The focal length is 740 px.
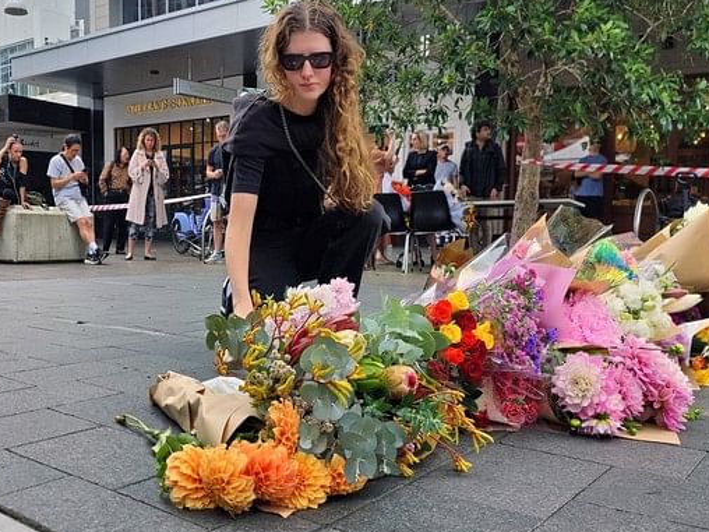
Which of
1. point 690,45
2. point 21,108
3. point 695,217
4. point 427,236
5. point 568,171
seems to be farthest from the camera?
point 21,108

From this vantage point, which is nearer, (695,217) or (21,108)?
(695,217)

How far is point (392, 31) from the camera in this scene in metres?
7.22

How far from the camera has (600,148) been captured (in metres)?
12.5

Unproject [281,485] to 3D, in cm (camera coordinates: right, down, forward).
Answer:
(-19, 58, 198)

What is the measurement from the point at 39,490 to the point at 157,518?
413 mm

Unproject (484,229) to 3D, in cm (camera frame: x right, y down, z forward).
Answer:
(188, -52, 1065)

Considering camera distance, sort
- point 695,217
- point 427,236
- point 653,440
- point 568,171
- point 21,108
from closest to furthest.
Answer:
point 653,440 → point 695,217 → point 427,236 → point 568,171 → point 21,108

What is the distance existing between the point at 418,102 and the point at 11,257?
625 centimetres

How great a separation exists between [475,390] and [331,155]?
1113mm

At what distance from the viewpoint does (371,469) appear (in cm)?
209

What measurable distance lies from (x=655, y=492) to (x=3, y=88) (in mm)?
33798

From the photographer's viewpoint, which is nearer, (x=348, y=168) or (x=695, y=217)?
(x=348, y=168)

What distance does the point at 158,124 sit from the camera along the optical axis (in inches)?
825

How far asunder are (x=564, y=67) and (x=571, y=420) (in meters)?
4.29

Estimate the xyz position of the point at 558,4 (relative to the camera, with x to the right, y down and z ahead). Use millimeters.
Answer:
(1822, -2326, 6583)

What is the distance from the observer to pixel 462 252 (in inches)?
132

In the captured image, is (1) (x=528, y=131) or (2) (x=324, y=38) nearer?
(2) (x=324, y=38)

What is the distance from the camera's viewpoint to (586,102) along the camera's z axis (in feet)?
22.0

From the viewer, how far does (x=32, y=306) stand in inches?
236

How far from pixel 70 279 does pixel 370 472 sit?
6.97 meters

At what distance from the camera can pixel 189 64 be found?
18.0 metres

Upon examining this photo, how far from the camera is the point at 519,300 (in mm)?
2717
